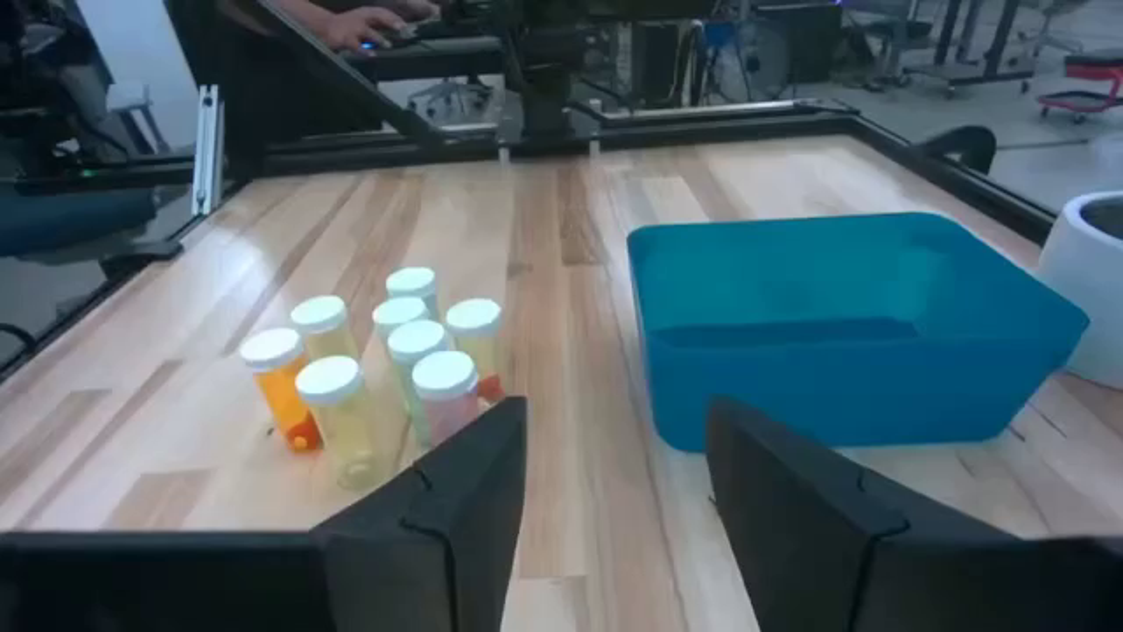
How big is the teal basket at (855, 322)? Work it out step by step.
Real size ≈ 18.3 cm
Edges: (642, 341), (1087, 319)
Size in the image = √((1087 − 642)² + (341 − 319)²) = 446 px
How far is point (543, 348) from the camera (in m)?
0.357
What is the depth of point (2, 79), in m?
0.648
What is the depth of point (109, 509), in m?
0.268
